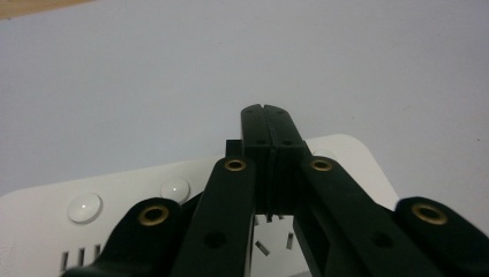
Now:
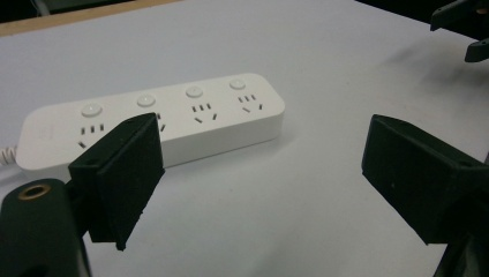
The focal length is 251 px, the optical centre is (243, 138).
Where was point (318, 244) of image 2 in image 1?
out of view
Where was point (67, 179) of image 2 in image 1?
out of view
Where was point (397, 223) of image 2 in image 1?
out of view
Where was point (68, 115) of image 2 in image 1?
[46, 218]
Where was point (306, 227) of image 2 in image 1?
out of view
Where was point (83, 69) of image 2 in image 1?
[92, 85]
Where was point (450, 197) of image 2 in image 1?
on the gripper
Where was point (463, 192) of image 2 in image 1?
on the gripper
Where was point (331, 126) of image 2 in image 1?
hidden
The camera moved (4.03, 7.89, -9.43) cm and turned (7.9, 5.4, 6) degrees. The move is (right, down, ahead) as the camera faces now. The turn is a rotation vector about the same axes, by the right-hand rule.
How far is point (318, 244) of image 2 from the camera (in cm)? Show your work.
Same point in image 1: out of view, so can't triangulate
Estimated depth ≈ 16.8 cm
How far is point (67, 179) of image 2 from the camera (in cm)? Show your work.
Same point in image 1: out of view, so can't triangulate
Estimated depth ≈ 17.0 cm
